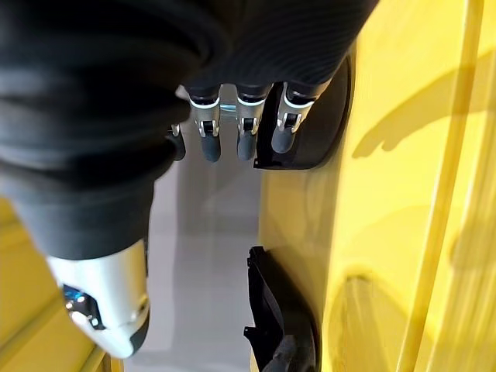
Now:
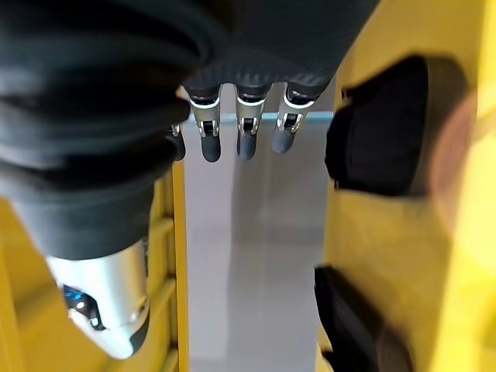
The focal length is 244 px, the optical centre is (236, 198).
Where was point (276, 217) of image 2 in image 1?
[221, 208]
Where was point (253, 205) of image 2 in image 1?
[198, 197]
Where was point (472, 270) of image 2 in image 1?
[344, 237]
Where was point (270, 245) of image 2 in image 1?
[215, 235]
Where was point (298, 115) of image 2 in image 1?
on the gripper
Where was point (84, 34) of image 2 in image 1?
on the gripper
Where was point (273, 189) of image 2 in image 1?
[218, 181]
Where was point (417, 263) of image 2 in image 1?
[313, 236]
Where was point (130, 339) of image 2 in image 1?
on the gripper
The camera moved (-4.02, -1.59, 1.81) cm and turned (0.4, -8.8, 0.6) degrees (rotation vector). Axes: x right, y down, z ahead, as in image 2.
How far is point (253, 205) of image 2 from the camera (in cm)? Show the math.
Same point in image 1: (198, 197)
Lens distortion: small
With the camera's turn undone = (198, 197) rotated by (-0.4, 8.8, -0.6) degrees = (236, 199)
Parallax in x = 236 − 253 = -17 px
Pixels from centre = 236 − 236 = 0 px
Depth = (focal length × move right − pixels from centre × move ahead) ÷ parallax = (244 × (-4.02) − 0 × 1.81) ÷ (-17) = (-980.88 − 0) ÷ (-17) = -980.88 ÷ (-17) = 57.7 cm
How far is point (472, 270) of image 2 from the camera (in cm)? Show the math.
Same point in image 1: (344, 237)
Lens distortion: small
With the camera's turn undone = (344, 237) rotated by (-0.4, 8.8, -0.6) degrees = (393, 241)
Parallax in x = 393 − 472 = -79 px
Pixels from centre = 393 − 236 = 157 px
Depth = (focal length × move right − pixels from centre × move ahead) ÷ parallax = (244 × (-4.02) − 157 × 1.81) ÷ (-79) = (-980.88 − 284.17) ÷ (-79) = -1265.05 ÷ (-79) = 16.0 cm
